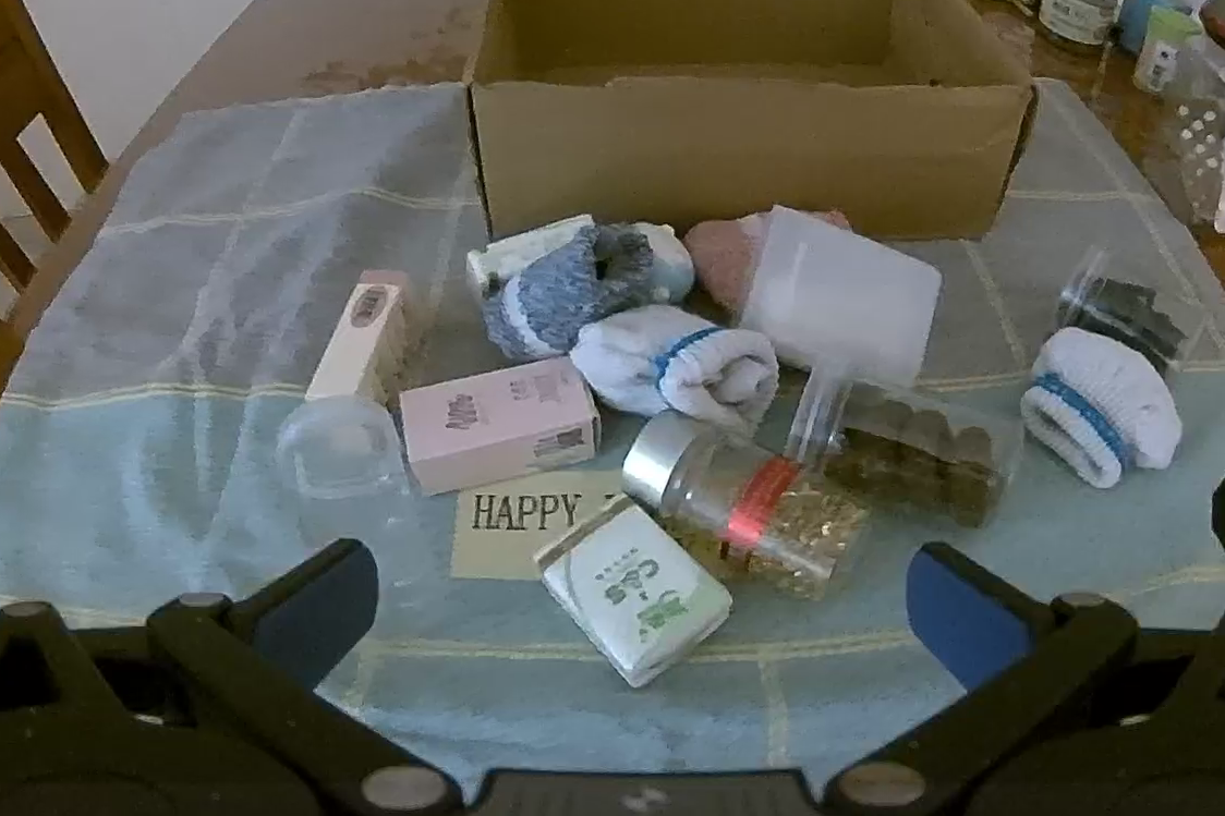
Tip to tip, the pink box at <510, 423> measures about 7.9cm.
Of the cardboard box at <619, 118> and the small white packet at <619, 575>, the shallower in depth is the small white packet.
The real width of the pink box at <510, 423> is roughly 4.5cm.
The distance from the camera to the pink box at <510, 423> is 32.7cm.
